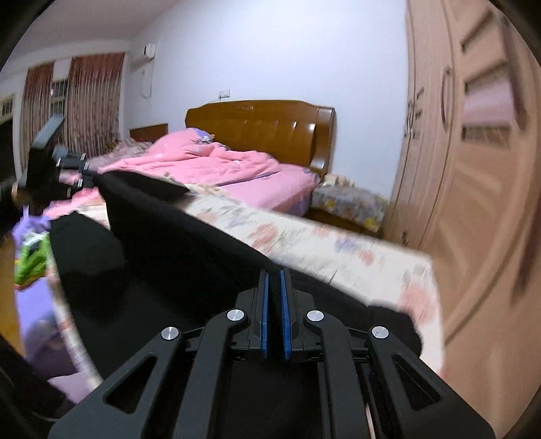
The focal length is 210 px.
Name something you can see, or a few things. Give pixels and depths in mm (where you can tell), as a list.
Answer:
- wardrobe [473,169]
- bed [338,246]: 460 mm
- crumpled pink quilt [216,162]: 1377 mm
- glossy wooden headboard [263,128]: 1760 mm

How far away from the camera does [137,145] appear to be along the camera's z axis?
8.871 ft

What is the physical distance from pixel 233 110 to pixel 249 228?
185.5cm

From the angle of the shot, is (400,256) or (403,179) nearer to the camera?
(400,256)

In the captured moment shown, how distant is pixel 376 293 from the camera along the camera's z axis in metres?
0.33

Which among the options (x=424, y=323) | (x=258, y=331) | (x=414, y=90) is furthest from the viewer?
(x=414, y=90)

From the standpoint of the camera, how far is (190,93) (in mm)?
2172

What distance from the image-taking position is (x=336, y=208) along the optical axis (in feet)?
4.76

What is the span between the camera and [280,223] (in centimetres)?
54.4

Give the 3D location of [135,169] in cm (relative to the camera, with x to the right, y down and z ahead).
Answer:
(-92.5, -37.5, 116.3)

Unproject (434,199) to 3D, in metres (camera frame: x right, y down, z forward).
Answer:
(0.490, -0.077, 0.487)

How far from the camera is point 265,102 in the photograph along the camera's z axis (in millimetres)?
1730

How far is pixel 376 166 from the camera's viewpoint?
1547 mm

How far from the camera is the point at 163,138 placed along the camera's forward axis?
1.72 m

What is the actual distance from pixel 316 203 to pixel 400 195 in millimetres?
623

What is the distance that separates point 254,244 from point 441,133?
0.67 metres

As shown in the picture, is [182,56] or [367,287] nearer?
[367,287]

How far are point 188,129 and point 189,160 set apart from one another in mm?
823
